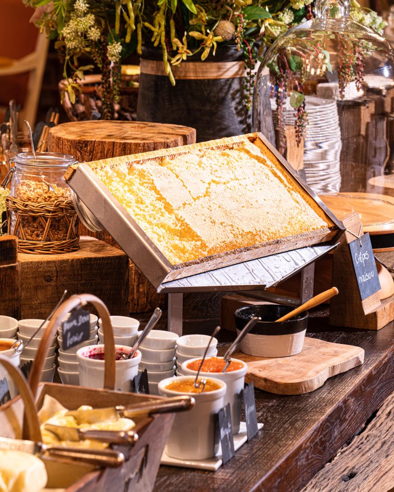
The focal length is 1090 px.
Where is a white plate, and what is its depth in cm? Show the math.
Location: (211, 461)
Opposite edges: (160, 463), (263, 424)
Apparent size = √((263 − 160)² + (463 − 424)²) = 110 px
Actual size ≈ 15.9 cm
Depth = focal length × actual size / apparent size = 1090 × 15.9 / 110 = 157.6 cm
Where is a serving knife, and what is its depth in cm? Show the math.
Location: (133, 410)
Opposite edges: (66, 414), (195, 402)
Apparent size = √((195 − 66)² + (414 − 402)²) = 130 px
Actual size ≈ 16.5 cm
Depth = focal length × actual size / apparent size = 1090 × 16.5 / 130 = 138.3 cm
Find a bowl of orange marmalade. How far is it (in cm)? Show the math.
Location: (195, 419)
Opposite edges: (191, 458), (194, 375)
Apparent size = √((194 − 191)² + (458 − 375)²) = 83 px
Actual size ≈ 11.8 cm
Depth = focal length × actual size / apparent size = 1090 × 11.8 / 83 = 155.0 cm
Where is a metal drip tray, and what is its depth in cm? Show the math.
Location: (249, 272)
Opposite edges: (158, 291), (336, 245)
Apparent size = √((336 − 158)² + (291 − 245)²) = 184 px
Actual size ≈ 32.6 cm
Depth = focal length × actual size / apparent size = 1090 × 32.6 / 184 = 193.1 cm
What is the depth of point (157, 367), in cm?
175.6
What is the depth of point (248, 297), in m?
2.17
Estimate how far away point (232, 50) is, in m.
2.52
